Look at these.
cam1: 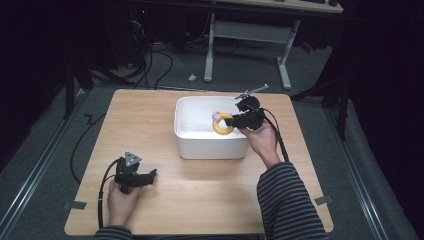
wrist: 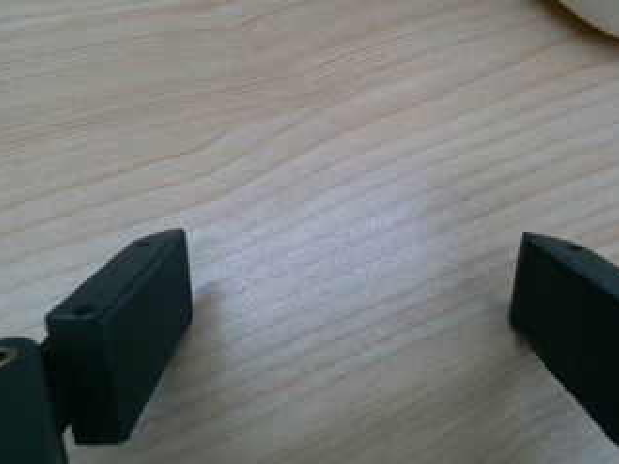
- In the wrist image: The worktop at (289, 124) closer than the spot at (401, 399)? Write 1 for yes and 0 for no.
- 0
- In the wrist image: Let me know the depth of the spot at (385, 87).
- The spot at (385, 87) has a depth from the camera of 14.5 centimetres.
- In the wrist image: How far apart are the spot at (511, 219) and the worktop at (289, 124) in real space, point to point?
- The 3D distance between the spot at (511, 219) and the worktop at (289, 124) comes to 7.5 centimetres.
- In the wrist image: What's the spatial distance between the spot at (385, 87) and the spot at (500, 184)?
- The Euclidean distance from the spot at (385, 87) to the spot at (500, 184) measures 5.1 centimetres.
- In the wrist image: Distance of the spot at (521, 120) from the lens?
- The camera sees the spot at (521, 120) at a depth of 13.9 centimetres.
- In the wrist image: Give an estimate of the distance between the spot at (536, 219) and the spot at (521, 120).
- distance from the spot at (536, 219) to the spot at (521, 120) is roughly 3.8 centimetres
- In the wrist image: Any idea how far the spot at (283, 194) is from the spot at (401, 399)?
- The straight-line distance between the spot at (283, 194) and the spot at (401, 399) is 6.5 centimetres.
